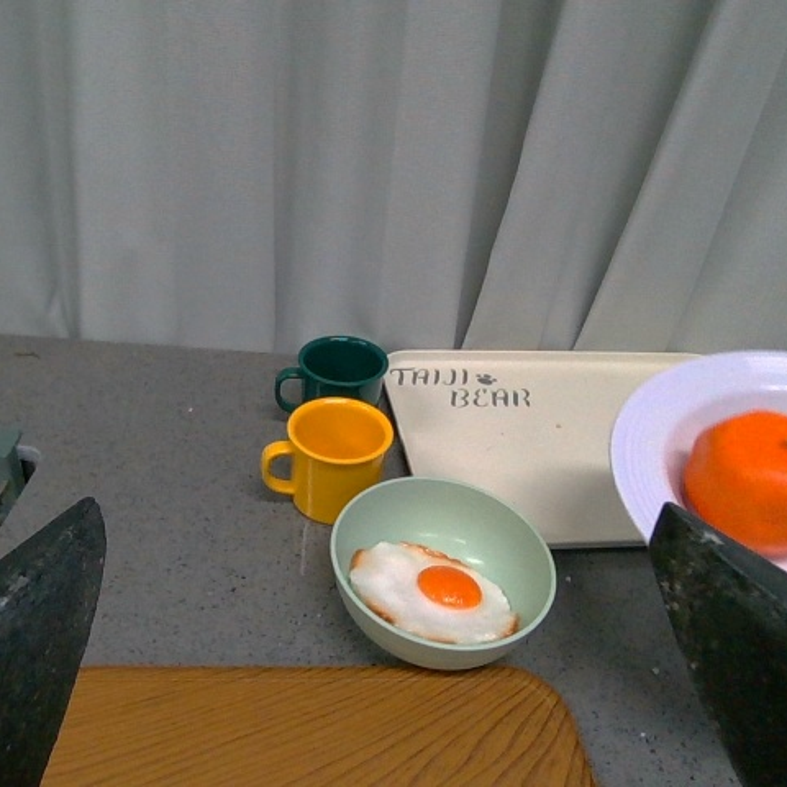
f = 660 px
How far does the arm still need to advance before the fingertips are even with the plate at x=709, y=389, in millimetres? approximately 268 mm
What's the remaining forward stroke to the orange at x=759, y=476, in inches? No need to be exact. approximately 7 in
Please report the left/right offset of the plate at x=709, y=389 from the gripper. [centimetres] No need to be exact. right by 23 cm
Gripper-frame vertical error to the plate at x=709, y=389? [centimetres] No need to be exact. down by 12 cm
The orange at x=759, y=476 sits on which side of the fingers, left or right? right
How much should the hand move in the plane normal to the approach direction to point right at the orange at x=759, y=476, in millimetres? right by 219 mm; down by 131 mm
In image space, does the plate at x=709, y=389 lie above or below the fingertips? above
